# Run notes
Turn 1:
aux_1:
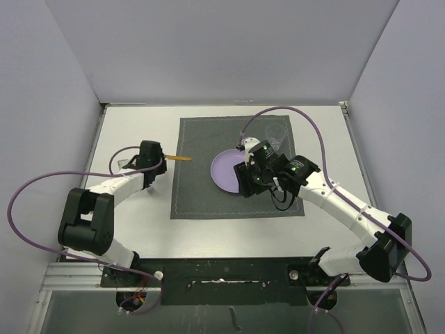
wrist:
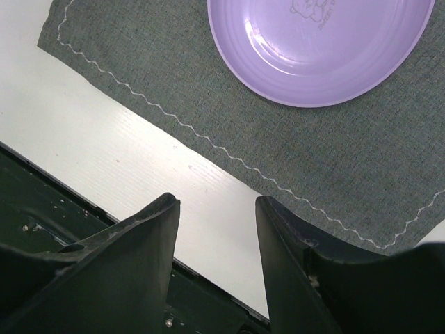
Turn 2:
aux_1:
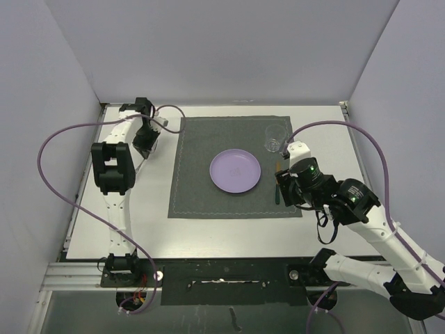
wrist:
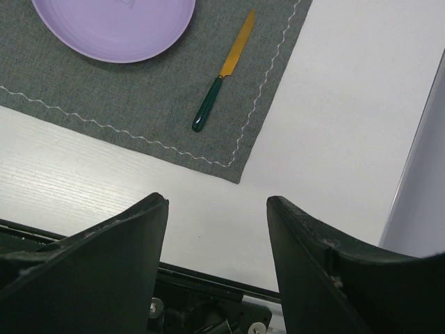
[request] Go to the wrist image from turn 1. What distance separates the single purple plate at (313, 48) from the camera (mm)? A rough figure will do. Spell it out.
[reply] two hundred seventy-three millimetres
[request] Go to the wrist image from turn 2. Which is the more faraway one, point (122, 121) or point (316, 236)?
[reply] point (122, 121)
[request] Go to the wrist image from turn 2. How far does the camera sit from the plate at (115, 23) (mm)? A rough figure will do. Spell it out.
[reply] three hundred fifty-five millimetres
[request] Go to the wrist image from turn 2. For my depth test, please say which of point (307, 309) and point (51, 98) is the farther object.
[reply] point (51, 98)
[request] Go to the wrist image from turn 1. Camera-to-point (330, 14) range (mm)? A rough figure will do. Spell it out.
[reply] two hundred sixty-five millimetres
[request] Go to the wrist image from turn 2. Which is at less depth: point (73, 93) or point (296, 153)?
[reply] point (73, 93)
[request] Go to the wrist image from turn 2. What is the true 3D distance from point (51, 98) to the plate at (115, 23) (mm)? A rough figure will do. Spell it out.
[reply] one hundred twenty-eight millimetres
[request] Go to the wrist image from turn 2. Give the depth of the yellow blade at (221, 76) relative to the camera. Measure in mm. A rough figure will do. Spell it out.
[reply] three hundred eighty-six millimetres
